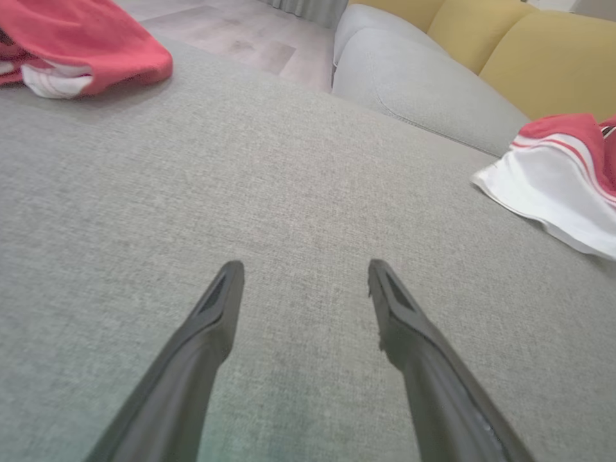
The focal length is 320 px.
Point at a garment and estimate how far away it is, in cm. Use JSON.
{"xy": [68, 47], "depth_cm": 18.7}
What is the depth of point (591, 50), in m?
0.844
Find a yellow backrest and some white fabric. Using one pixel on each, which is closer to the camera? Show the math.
Yellow backrest: pixel (573, 63), depth ~ 89.3 cm
White fabric: pixel (539, 181), depth ~ 27.1 cm
Compare the depths: 27.1 < 89.3
Answer: white fabric
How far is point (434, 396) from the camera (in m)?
0.064
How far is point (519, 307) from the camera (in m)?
0.188
